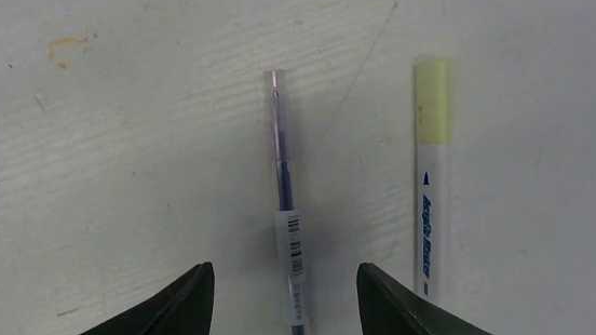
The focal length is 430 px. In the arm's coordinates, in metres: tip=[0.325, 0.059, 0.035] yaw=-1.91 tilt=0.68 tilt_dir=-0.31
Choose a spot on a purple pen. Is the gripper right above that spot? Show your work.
Purple pen: at (287, 218)
Going straight down, the gripper lands at: (286, 237)
Offset right in the image ≈ 0.000 m
Offset up in the image ≈ 0.008 m
Image right, in the arm's axes = (cos(yaw), sin(yaw)) = (cos(-1.91), sin(-1.91)) = (-0.333, -0.943)
Image up, in the arm's axes = (-sin(yaw), cos(yaw)) = (0.943, -0.333)
Move = offset right × image right + offset up × image up = 0.000 × (-0.333, -0.943) + 0.008 × (0.943, -0.333) = (0.008, -0.003) m
Goal = tip + move = (0.325, 0.059) + (0.008, -0.003) = (0.333, 0.056) m
Length of the move = √(0.008² + (-0.003)²) = 0.009 m
Lined up (within 0.02 m)? 0.009 < 0.02, so yes
